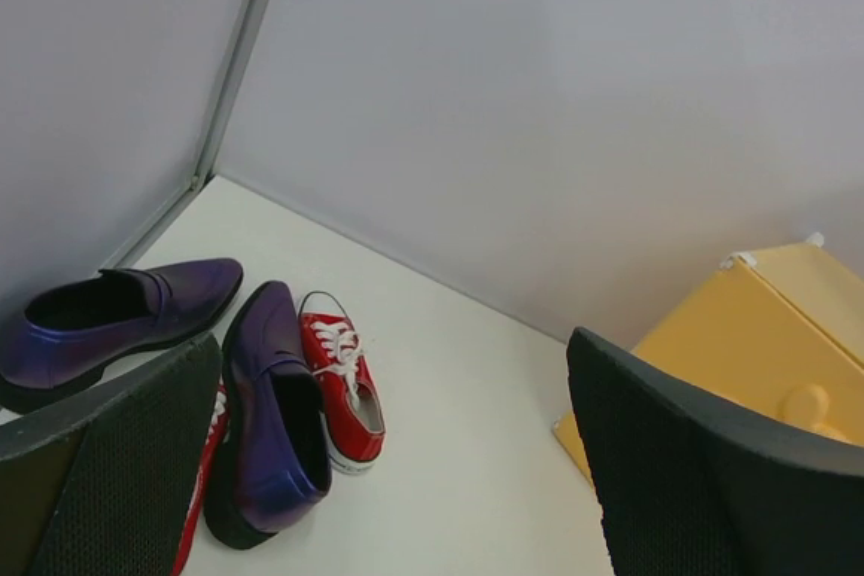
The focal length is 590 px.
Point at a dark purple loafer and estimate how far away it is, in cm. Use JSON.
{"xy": [54, 349], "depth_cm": 50.4}
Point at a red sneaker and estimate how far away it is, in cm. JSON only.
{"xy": [352, 421], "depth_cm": 62.6}
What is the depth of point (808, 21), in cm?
75.4
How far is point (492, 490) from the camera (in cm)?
72.1
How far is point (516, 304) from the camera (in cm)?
105.0
